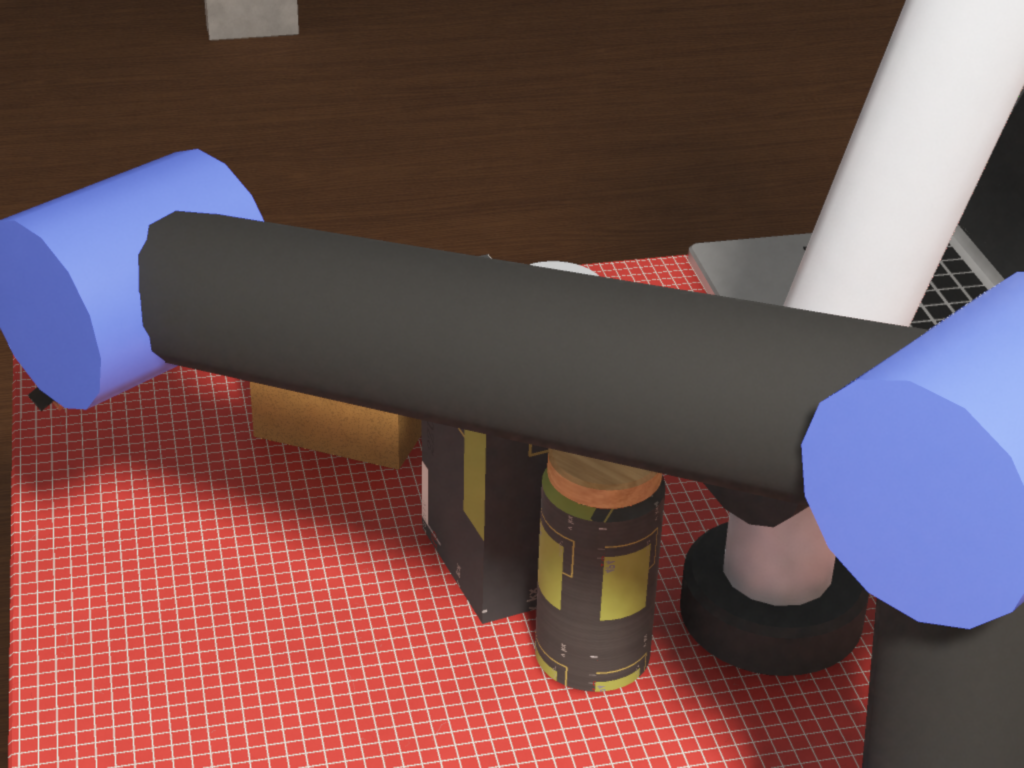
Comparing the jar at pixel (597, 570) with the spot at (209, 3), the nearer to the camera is the jar at pixel (597, 570).
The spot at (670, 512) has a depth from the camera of 107.4 cm.
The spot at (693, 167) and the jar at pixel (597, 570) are 256.2 cm apart.
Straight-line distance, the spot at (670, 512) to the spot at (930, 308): 29.6 cm.
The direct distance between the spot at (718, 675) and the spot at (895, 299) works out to 24.9 cm.
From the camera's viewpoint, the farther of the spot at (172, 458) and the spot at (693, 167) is the spot at (693, 167).
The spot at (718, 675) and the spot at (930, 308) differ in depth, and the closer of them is the spot at (718, 675).
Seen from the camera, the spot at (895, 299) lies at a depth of 82.1 cm.
